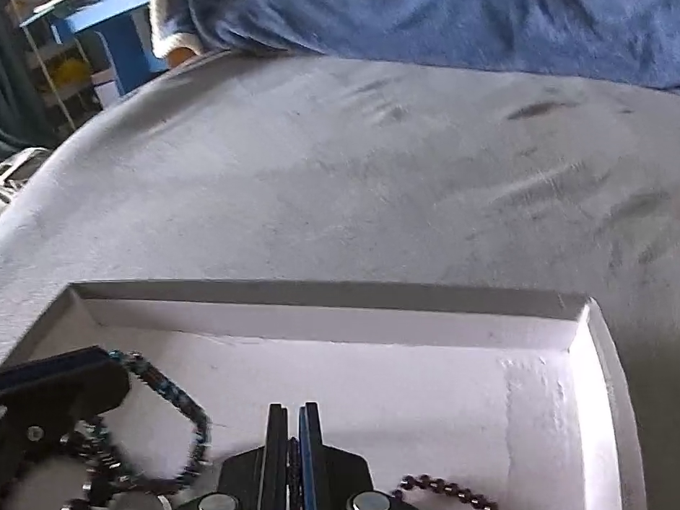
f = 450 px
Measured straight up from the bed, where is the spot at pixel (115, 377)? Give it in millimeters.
It's 70 mm up.
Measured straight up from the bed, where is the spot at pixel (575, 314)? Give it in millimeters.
Its height is 33 mm.
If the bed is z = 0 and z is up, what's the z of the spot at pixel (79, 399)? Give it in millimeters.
Its height is 75 mm.
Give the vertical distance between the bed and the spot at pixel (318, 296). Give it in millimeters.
Its height is 33 mm.
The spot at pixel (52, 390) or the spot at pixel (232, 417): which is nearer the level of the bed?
It's the spot at pixel (232, 417).
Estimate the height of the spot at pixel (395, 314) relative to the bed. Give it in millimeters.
It's 25 mm up.
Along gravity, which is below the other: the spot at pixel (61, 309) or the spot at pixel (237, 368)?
The spot at pixel (237, 368) is lower.
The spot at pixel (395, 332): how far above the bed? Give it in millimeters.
It's 15 mm up.
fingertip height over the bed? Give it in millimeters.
I'd estimate 56 mm.
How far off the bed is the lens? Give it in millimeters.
The camera is at 169 mm.
